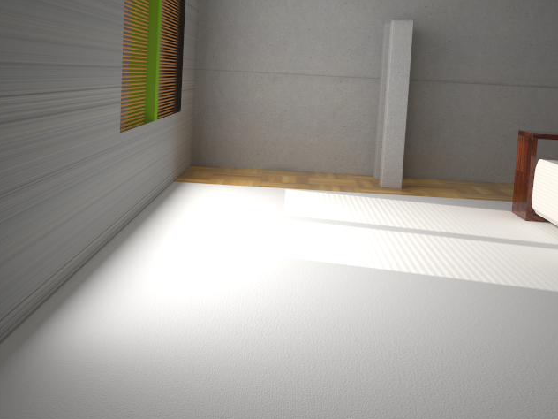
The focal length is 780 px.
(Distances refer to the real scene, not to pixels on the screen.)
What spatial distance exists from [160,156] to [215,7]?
2.67m

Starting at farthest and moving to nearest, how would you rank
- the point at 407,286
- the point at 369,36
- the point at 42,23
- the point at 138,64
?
the point at 369,36
the point at 138,64
the point at 407,286
the point at 42,23

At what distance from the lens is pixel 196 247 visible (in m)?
4.87

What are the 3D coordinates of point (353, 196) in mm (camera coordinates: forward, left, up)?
(7237, -685, 122)

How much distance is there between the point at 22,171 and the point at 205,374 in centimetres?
111

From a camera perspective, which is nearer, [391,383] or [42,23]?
[391,383]

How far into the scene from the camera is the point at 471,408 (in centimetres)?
275

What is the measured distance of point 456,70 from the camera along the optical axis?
28.4ft

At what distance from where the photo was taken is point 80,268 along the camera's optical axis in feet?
13.8

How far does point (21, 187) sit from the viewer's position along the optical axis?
314cm

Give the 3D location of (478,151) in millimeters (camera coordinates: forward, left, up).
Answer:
(8800, -2233, 652)

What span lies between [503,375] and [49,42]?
232 cm

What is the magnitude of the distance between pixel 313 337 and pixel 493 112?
6.03 m

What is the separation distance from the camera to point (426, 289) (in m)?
4.22

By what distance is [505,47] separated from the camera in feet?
28.2

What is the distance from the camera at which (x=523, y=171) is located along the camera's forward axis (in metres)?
6.60

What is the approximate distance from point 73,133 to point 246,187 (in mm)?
3614

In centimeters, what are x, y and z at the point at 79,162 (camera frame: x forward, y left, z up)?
(400, 104, 24)

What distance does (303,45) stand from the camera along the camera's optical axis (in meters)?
8.62

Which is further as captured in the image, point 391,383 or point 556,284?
point 556,284

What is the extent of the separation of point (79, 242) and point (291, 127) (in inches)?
194

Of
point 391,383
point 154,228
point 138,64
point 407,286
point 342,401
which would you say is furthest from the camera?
point 138,64

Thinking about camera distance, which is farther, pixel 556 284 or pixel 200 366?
pixel 556 284
